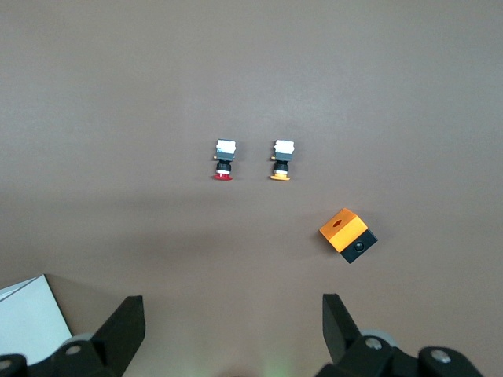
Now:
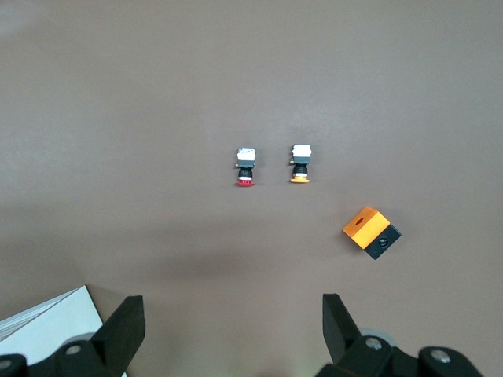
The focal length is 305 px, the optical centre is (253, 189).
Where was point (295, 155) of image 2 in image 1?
[277, 151]
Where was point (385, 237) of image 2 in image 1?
[361, 241]
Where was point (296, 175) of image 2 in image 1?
[277, 172]
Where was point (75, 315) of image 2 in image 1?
[30, 308]
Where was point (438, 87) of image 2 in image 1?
[427, 92]
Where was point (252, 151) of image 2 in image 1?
[232, 143]
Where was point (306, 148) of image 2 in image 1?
[288, 144]
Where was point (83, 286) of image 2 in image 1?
[42, 275]
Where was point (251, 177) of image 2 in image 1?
[229, 170]
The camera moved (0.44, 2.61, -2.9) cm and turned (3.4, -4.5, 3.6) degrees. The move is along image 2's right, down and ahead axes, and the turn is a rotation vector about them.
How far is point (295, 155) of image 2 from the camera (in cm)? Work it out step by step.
Same point in image 1: (277, 151)
Lens distortion: small
Corrected for the turn = (277, 151) rotated by (-3.4, 4.5, -3.6) degrees = (299, 167)
Disparity in y = 167 - 155 = 12 px
Pixels from centre = 167 - 189 = -22 px
Depth = (focal length * move down - pixels from centre * move ahead) / disparity = (305 * 2.61 - (-22) * (-2.9)) / 12 = (796.05 - 63.8) / 12 = 732.25 / 12 = 61.0 cm
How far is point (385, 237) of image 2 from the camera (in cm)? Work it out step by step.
Same point in image 1: (361, 241)
Lens distortion: small
Corrected for the turn = (361, 241) rotated by (-3.4, 4.5, -3.6) degrees = (394, 254)
Disparity in y = 254 - 237 = 17 px
Pixels from centre = 254 - 189 = 65 px
Depth = (focal length * move down - pixels from centre * move ahead) / disparity = (305 * 2.61 - 65 * (-2.9)) / 17 = (796.05 - (-188.5)) / 17 = 984.55 / 17 = 57.9 cm
